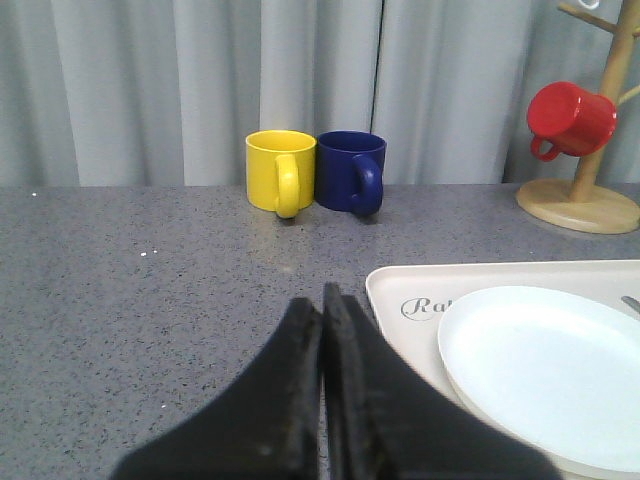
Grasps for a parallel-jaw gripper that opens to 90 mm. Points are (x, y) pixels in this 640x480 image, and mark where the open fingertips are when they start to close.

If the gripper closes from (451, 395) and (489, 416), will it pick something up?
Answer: No

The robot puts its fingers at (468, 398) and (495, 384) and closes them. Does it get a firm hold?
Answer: No

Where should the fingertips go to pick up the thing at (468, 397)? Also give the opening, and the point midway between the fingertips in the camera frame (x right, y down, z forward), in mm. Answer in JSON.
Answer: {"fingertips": [[455, 414], [482, 397]], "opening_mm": 28, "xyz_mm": [101, 128, 337]}

